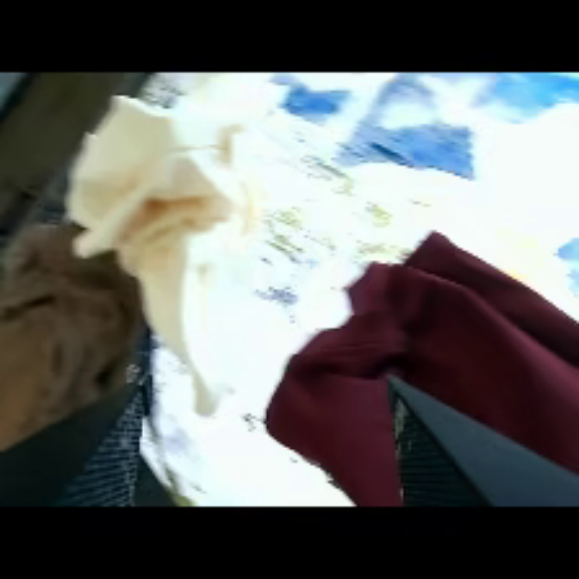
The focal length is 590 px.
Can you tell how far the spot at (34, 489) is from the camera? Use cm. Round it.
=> Around 10 cm.
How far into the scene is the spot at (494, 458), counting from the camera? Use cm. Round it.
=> It's about 12 cm away.
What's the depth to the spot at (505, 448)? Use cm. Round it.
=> About 12 cm from the camera.
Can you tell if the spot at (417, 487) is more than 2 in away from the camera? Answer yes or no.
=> yes
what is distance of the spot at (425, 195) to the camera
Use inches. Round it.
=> 18 in, roughly.
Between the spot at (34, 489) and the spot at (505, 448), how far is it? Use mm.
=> Just about 91 mm.
